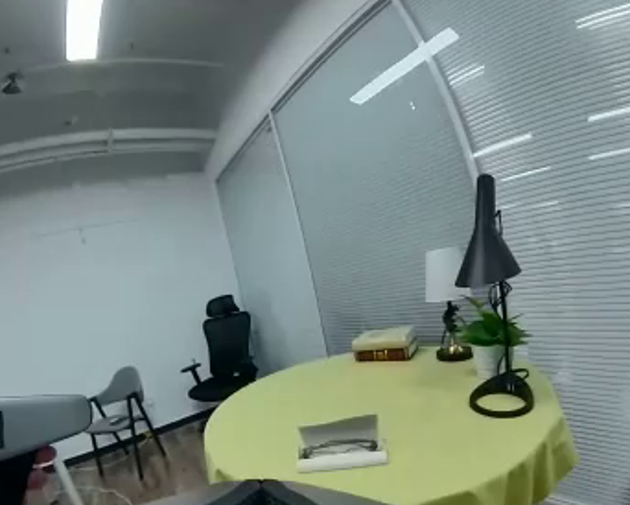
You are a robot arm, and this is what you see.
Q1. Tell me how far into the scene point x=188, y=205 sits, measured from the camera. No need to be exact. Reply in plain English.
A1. The camera is separated from point x=188, y=205 by 9 feet.

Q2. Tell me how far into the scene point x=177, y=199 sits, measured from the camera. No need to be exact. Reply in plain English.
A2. The camera is separated from point x=177, y=199 by 9 feet.

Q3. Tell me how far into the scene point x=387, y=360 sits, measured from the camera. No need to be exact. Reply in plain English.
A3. The camera is separated from point x=387, y=360 by 3 feet.

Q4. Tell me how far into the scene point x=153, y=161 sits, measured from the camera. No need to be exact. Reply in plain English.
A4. The camera is separated from point x=153, y=161 by 9 feet.

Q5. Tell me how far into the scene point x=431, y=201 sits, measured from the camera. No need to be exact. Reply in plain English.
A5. The camera is separated from point x=431, y=201 by 4 feet.

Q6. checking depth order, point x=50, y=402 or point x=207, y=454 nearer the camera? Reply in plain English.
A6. Between point x=207, y=454 and point x=50, y=402, the nearer to the camera turns out to be point x=50, y=402.

